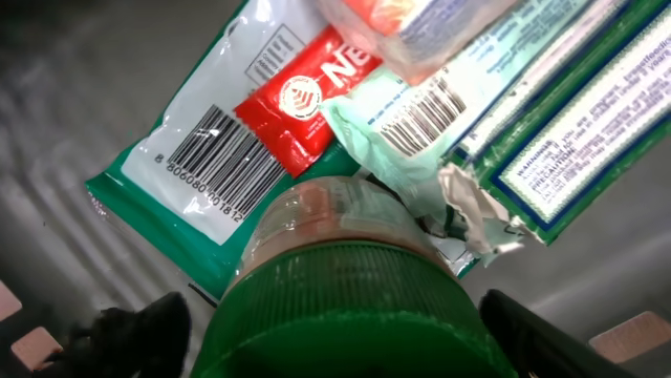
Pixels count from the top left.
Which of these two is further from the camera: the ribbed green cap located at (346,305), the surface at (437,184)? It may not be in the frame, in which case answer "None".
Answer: the surface at (437,184)
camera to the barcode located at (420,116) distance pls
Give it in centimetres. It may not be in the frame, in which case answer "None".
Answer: about 10.0 centimetres
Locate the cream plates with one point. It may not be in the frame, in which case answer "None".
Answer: None
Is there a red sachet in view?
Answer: yes
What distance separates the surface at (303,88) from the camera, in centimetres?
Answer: about 11.8 centimetres
